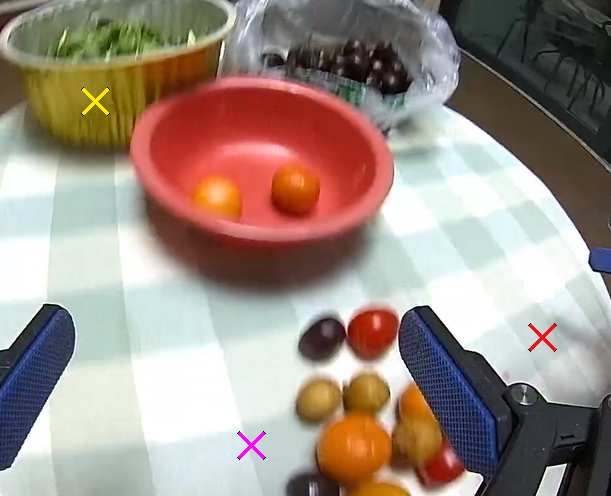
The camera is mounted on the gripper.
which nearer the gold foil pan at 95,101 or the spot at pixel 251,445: spot at pixel 251,445
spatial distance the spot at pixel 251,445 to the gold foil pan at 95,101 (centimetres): 29.0
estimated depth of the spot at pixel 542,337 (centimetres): 28.9
